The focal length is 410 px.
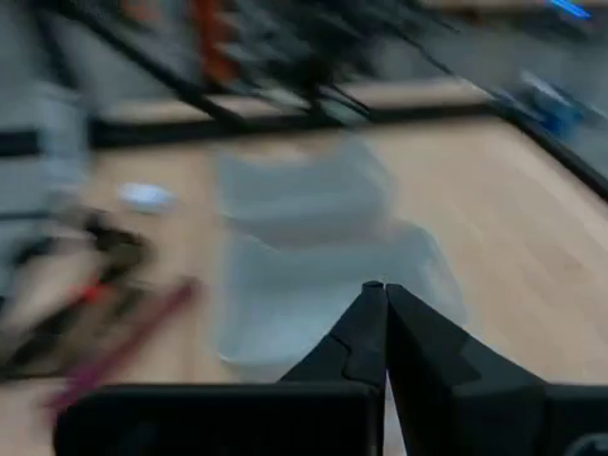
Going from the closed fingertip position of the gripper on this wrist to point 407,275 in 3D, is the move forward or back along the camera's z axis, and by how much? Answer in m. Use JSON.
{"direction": "forward", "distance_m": 0.294}

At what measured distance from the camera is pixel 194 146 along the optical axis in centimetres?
68.4

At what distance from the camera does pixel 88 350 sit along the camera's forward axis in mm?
386

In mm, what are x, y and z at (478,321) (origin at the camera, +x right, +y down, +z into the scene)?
(170, 91, 385)

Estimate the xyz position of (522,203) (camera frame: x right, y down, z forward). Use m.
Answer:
(0.298, -0.034, 0.532)

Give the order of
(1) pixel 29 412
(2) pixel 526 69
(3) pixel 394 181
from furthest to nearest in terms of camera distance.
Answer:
1. (2) pixel 526 69
2. (3) pixel 394 181
3. (1) pixel 29 412

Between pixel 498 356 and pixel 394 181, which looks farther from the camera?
pixel 394 181

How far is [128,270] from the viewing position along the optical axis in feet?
1.502

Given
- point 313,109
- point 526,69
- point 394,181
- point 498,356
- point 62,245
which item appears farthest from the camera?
point 526,69

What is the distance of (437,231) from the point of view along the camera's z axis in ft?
1.624

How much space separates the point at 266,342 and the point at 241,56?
2083 millimetres

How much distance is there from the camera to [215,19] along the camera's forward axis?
2.111 meters

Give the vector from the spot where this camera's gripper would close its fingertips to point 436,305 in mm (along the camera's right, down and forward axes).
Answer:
(102, 53, 262)

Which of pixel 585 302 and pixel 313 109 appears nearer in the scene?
pixel 585 302

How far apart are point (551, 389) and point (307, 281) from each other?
1.265 feet

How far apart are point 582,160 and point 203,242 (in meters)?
0.570

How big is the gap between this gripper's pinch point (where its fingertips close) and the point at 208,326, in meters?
0.323

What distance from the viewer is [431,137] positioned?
0.692 meters

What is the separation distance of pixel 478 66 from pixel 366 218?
9.965ft

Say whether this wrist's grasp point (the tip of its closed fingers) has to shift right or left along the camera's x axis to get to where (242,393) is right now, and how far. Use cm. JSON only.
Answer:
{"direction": "left", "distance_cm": 2.6}

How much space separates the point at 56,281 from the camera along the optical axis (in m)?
0.458

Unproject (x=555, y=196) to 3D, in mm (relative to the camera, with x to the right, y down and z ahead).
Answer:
(353, -44, 542)

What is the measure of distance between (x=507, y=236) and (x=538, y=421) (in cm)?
50.5

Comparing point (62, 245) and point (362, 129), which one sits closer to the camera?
point (62, 245)

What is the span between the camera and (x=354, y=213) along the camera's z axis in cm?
41.9

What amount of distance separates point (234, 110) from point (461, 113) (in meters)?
0.413

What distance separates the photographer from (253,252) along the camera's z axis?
0.396m
